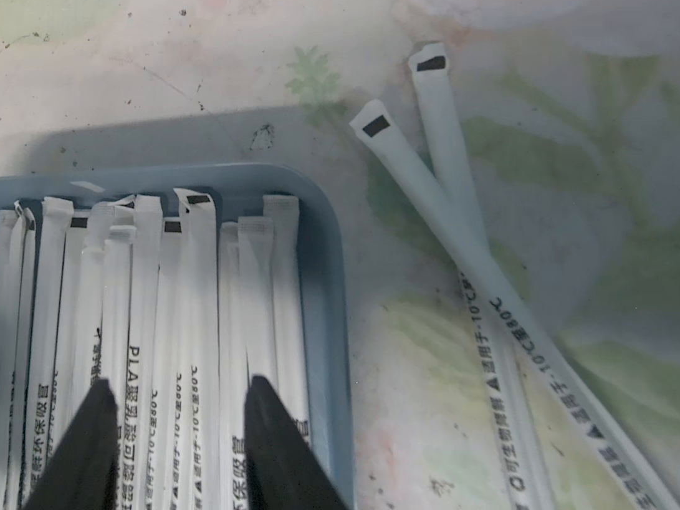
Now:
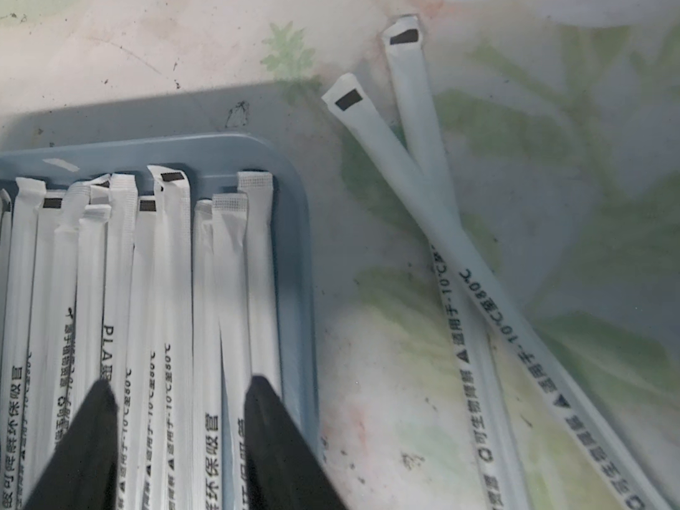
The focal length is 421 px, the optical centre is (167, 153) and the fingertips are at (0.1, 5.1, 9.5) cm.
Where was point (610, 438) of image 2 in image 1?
[644, 470]
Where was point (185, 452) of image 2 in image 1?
[212, 474]
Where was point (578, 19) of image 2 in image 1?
[606, 49]
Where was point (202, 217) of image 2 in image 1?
[228, 240]
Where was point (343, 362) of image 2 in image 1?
[371, 387]
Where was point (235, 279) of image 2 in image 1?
[261, 301]
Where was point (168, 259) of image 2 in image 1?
[194, 281]
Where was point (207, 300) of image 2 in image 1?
[234, 322]
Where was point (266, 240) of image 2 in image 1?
[292, 264]
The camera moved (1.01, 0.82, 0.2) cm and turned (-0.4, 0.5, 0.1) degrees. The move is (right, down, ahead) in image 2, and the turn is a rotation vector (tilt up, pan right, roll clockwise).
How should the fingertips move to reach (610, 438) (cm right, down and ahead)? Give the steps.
In image 1: (644, 470)
Lens distortion: small
Without the rotation = (644, 470) rotated by (0.4, -0.5, -0.1) degrees = (634, 462)
Parallax in x = 634 − 610 = 24 px
Pixels from centre = 634 − 167 = 467 px
Depth = (focal length × move right − pixels from centre × move ahead) ÷ parallax = (421 × 1.01 − 467 × 0.2) ÷ 24 = (425.21 − 93.4) ÷ 24 = 331.81 ÷ 24 = 13.8 cm
Right of the camera ≈ 14.6 cm
Down from the camera ≈ 8.7 cm
From the fingertips = (right, down, depth) − fingertips = (14.6, 8.7, 13.8) − (0.1, 5.1, 9.5) = (14.5, 3.6, 4.3) cm
Between the fingers? no
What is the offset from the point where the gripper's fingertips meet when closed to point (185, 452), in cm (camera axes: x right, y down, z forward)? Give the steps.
In image 1: (212, 474)
Lens distortion: small
Without the rotation = (212, 474) rotated by (0.4, -0.5, -0.1) degrees = (209, 469)
Parallax in x = 209 − 185 = 24 px
Pixels from centre = 209 − 167 = 42 px
Depth = (focal length × move right − pixels from centre × move ahead) ÷ parallax = (421 × 1.01 − 42 × 0.2) ÷ 24 = (425.21 − 8.4) ÷ 24 = 416.81 ÷ 24 = 17.4 cm
Right of the camera ≈ 0.7 cm
Down from the camera ≈ 11.5 cm
From the fingertips = (right, down, depth) − fingertips = (0.7, 11.5, 17.4) − (0.1, 5.1, 9.5) = (0.6, 6.4, 7.9) cm
Between the fingers? no
